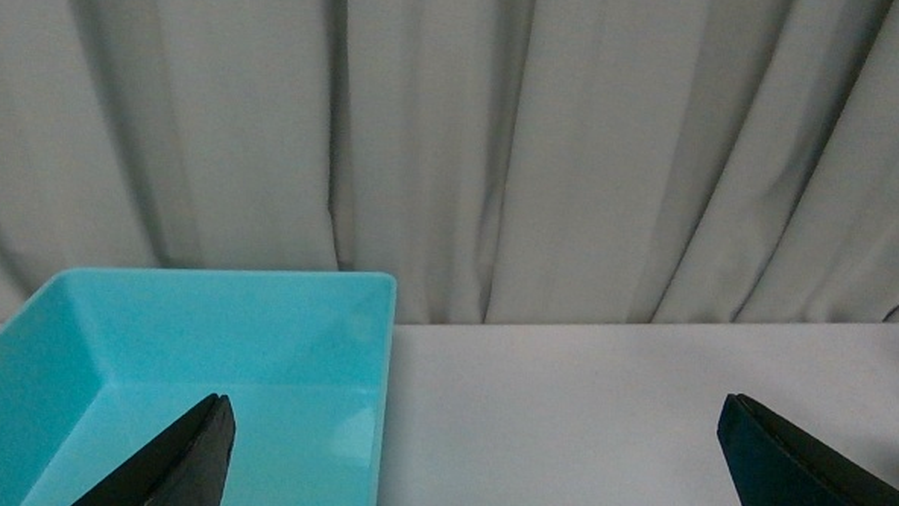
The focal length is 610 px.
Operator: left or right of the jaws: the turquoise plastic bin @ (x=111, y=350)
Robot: left
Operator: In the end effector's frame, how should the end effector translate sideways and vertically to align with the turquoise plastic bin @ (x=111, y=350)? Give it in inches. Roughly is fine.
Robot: left 9 / down 8
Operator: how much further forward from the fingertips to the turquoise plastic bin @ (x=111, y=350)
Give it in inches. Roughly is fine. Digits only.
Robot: 11
